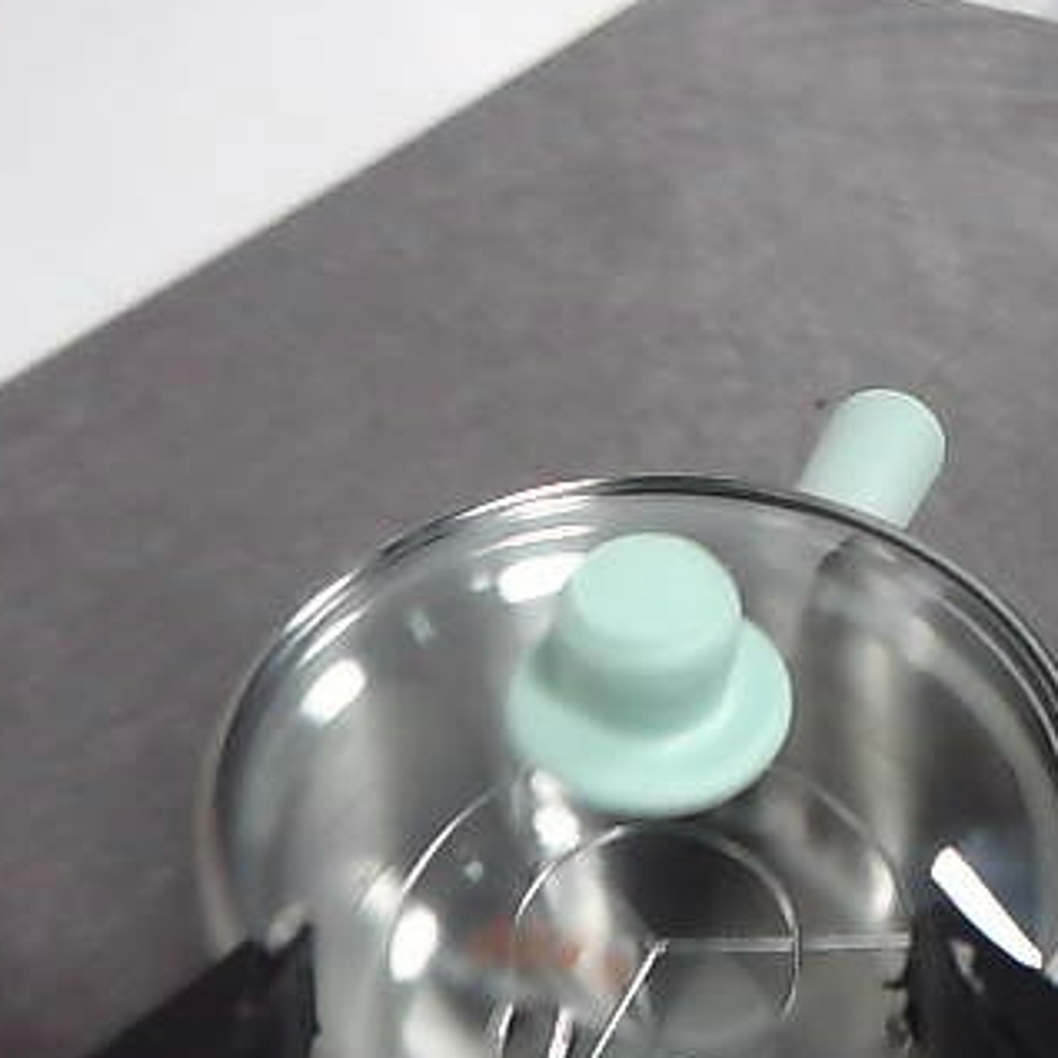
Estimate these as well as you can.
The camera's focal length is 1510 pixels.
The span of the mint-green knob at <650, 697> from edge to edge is 4.3 centimeters.
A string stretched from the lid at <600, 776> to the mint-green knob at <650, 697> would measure 1.7 centimeters.
